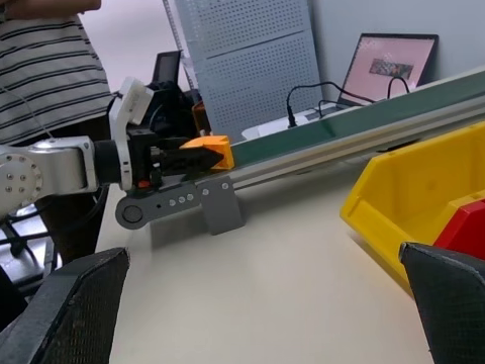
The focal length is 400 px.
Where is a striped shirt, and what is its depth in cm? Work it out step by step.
Position in the image: (44, 61)
Edges: (13, 20), (48, 129)
Apparent size = sqrt((48 - 13)^2 + (129 - 20)^2) = 114 px
Real size ≈ 25.1 cm
Depth = focal length * real size / apparent size = 400 * 25.1 / 114 = 88.1 cm
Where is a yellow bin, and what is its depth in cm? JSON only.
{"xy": [413, 187], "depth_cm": 38.0}
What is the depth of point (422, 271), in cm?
9.3
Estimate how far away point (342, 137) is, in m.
0.464
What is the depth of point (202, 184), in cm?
44.5
